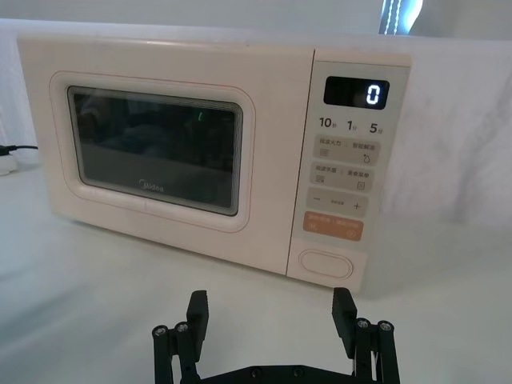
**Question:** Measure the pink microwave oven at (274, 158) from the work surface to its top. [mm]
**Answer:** It stands 244 mm high.

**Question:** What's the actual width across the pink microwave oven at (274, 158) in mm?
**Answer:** 242 mm wide.

